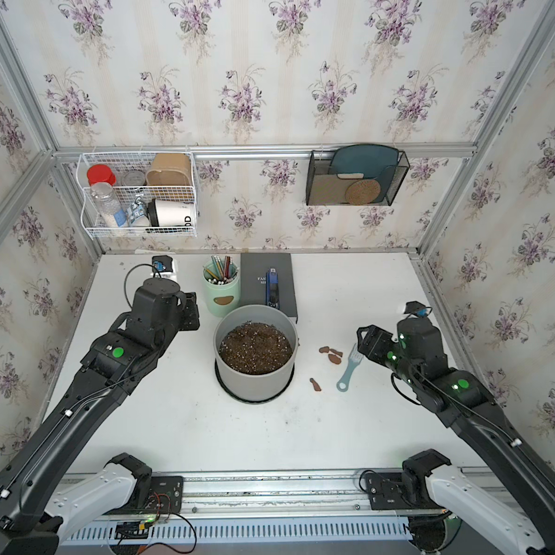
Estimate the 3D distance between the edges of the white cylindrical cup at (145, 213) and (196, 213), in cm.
13.7
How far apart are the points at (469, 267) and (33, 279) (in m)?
1.268
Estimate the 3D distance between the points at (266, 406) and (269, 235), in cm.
60.3
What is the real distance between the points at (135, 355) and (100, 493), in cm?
26.5
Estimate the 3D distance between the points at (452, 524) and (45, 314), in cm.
110.9
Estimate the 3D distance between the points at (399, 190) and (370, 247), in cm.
32.4
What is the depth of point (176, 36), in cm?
78.0
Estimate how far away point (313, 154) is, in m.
0.944
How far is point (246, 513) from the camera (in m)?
0.740
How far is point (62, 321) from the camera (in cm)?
103.0
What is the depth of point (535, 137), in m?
0.800
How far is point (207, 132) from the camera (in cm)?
95.2
